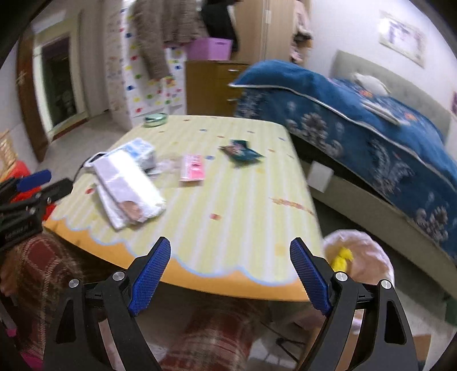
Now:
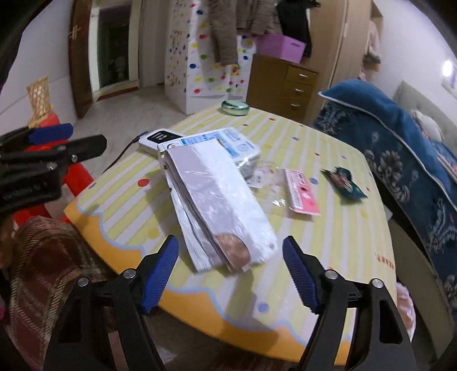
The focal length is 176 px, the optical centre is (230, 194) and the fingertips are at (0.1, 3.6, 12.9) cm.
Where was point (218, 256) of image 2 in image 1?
[125, 216]
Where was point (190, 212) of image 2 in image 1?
[108, 195]
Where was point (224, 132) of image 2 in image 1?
[132, 142]
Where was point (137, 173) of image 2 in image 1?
[85, 186]
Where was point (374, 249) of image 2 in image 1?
[270, 195]
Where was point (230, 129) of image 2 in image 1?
[137, 139]
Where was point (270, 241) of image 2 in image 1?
[157, 201]
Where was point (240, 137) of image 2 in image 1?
[142, 142]
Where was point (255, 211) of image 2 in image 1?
[146, 185]
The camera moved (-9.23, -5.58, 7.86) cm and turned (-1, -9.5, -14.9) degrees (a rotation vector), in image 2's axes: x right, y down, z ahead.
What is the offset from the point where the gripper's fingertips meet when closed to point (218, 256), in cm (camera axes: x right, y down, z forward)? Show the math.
Same point in image 1: (125, 216)
Lens distortion: large, but it has little effect on this depth
With the camera's turn undone = (125, 216) rotated by (1, 9.5, 14.9) degrees = (160, 189)
Disparity in y = 189 − 256 = -67 px
Pixels from centre = 189 − 194 = -5 px
Depth = (focal length × move down − pixels from centre × move ahead) ÷ disparity = (176 × (-5.58) − (-5) × 7.86) ÷ (-67) = (-982.08 − (-39.3)) ÷ (-67) = -942.78 ÷ (-67) = 14.1 cm
Right of the camera ≈ -1.0 cm
Down from the camera ≈ 5.2 cm
Offset = (right, down, depth) − fingertips = (-1.0, 5.2, 14.1) − (0.1, 3.6, 12.9) = (-1.1, 1.6, 1.2) cm
If I closed now, would that point be between the fingertips? maybe
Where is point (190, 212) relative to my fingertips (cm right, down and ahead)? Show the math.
Same point in image 1: (108, 195)
Lens distortion: too large to triangulate
Estimated depth ≈ 13.9 cm
Right of the camera = (x − centre x) × depth ÷ focal length = (190 − 230) × 13.9 ÷ 176 = -3.2 cm
Down from the camera = (y − centre y) × depth ÷ focal length = (212 − 194) × 13.9 ÷ 176 = 1.4 cm
Offset = (right, down, depth) − fingertips = (-3.2, 1.4, 13.9) − (0.1, 3.6, 12.9) = (-3.3, -2.2, 1.0) cm
If I closed now, would that point be between the fingertips? no
